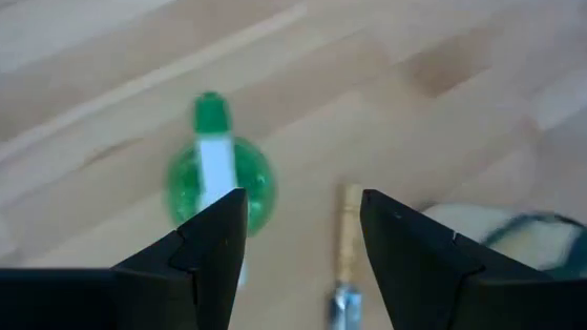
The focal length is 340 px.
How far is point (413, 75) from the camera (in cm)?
34.1
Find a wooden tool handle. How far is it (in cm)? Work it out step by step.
Position in the image: (349, 228)
Opposite edges: (346, 283), (353, 184)
Size in the image = sqrt((353 - 346)**2 + (283 - 184)**2) = 99 px
True size ~ 9.4 cm
Distance = focal length * true size / size in the image = 340 * 9.4 / 99 = 32.3 cm
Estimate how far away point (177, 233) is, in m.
0.07
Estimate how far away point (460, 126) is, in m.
0.35
